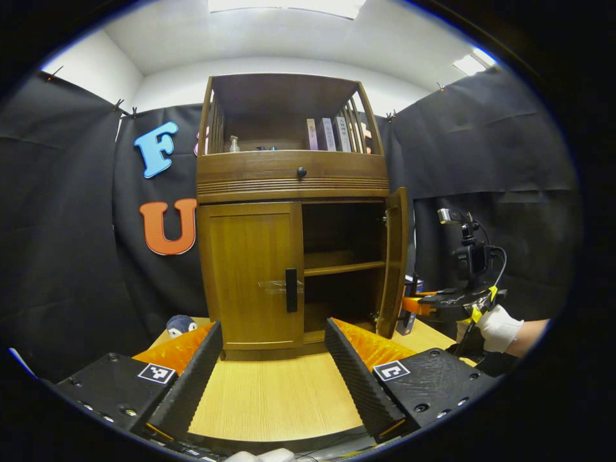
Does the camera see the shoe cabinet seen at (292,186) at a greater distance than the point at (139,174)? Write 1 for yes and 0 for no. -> 0
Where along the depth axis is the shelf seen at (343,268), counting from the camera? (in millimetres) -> 580 millimetres, roughly.
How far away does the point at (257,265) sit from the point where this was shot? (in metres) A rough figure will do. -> Around 0.52 metres.
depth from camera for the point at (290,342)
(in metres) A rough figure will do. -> The depth is 0.56 metres.
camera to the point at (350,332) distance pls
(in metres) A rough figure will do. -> Approximately 0.13 metres.
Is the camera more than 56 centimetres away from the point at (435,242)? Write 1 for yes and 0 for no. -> 1
